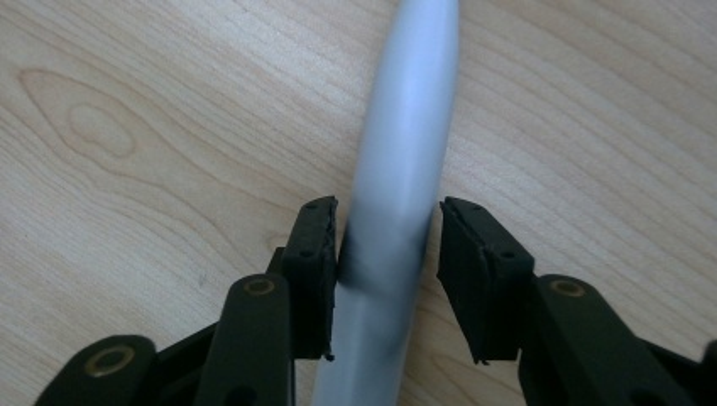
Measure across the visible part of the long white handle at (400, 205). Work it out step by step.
True size ≈ 2.0 cm
Endpoints: (352, 196), (432, 211)
Size in the image = √((432 − 352)² + (211 − 196)²) = 81 px
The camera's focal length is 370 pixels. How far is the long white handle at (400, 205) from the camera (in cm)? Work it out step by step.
Distance from the camera = focal length × true size ÷ size in the image = 370 × 2.0 ÷ 81 = 9.1 cm
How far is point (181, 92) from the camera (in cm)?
12.0
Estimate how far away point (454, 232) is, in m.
0.086
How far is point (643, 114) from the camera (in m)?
0.116
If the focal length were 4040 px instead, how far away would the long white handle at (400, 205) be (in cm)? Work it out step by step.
Distance from the camera = focal length × true size ÷ size in the image = 4040 × 2.0 ÷ 81 = 99.8 cm
